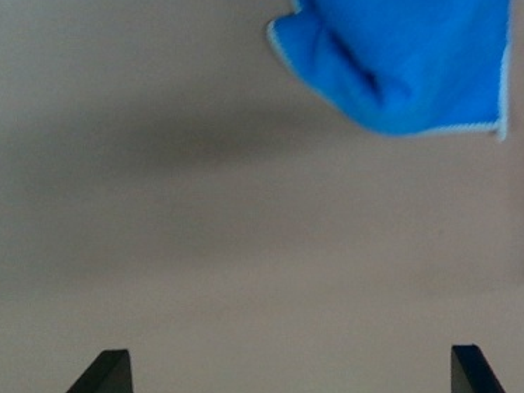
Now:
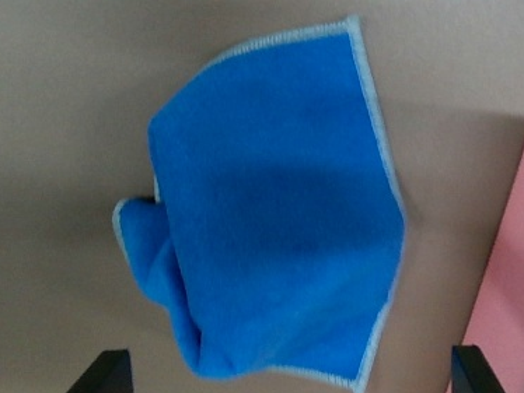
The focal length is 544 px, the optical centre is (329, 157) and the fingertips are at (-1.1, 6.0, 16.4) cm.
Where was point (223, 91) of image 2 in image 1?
out of view
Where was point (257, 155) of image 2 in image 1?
out of view
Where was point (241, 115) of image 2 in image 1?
out of view
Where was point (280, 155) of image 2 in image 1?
out of view
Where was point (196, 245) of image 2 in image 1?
[350, 13]
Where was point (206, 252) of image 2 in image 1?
[360, 15]
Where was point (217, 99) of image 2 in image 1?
out of view
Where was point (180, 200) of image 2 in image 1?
out of view
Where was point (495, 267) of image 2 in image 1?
out of view
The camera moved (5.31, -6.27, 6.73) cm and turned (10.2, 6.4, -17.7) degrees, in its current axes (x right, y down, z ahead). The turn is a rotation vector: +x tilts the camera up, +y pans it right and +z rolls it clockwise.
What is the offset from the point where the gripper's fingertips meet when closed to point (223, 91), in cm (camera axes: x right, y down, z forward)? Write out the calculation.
In image 1: out of view, so can't triangulate
Depth ~ 26.7 cm
Right of the camera = (x - centre x) * depth / focal length = (223 - 329) * 26.7 / 544 = -5.2 cm
Down from the camera = (y - centre y) * depth / focal length = (91 - 157) * 26.7 / 544 = -3.2 cm
Offset = (right, down, depth) - fingertips = (-5.2, -3.2, 26.7) - (-1.1, 6.0, 16.4) = (-4.1, -9.2, 10.3) cm
Would the fingertips close on that exact spot? no
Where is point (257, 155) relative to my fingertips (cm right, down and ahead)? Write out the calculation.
In image 1: out of view, so can't triangulate
Depth ~ 27.1 cm
Right of the camera = (x - centre x) * depth / focal length = (257 - 329) * 27.1 / 544 = -3.6 cm
Down from the camera = (y - centre y) * depth / focal length = (155 - 157) * 27.1 / 544 = -0.1 cm
Offset = (right, down, depth) - fingertips = (-3.6, -0.1, 27.1) - (-1.1, 6.0, 16.4) = (-2.5, -6.1, 10.7) cm
Would the fingertips close on that exact spot? no
